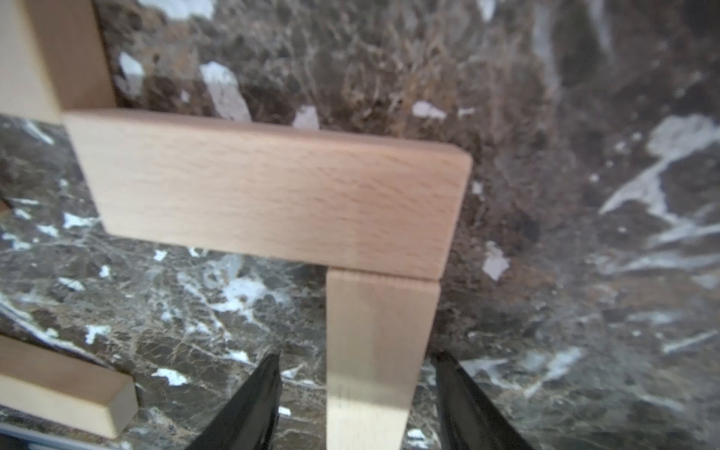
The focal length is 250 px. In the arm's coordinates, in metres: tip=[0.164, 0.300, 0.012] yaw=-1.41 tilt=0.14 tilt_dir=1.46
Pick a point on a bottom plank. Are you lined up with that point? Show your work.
Bottom plank: pixel (381, 308)
Spot straight below the gripper: (358, 369)
Gap right in the image ≈ 0.007 m
Gap up in the image ≈ 0.038 m
Image right, in the arm's axes = (cos(yaw), sin(yaw)) = (cos(-1.41), sin(-1.41)) = (0.160, -0.987)
Image up, in the arm's axes = (-sin(yaw), cos(yaw)) = (0.987, 0.160)
Move = gap right × image right + gap up × image up = 0.007 × (0.160, -0.987) + 0.038 × (0.987, 0.160) = (0.039, -0.001) m
New position = tip + move = (0.164, 0.300) + (0.039, -0.001) = (0.203, 0.299) m
Length of the move = √(0.039² + (-0.001)²) = 0.039 m
Lined up (within 0.02 m)? 0.039 ≥ 0.02, so no
